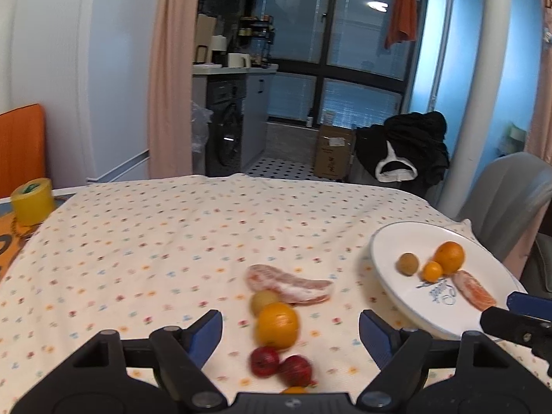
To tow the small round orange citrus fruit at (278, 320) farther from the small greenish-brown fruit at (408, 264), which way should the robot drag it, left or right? Left
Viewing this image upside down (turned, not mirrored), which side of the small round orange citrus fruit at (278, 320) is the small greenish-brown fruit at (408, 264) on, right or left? Left
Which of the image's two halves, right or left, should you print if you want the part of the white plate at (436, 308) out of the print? Left
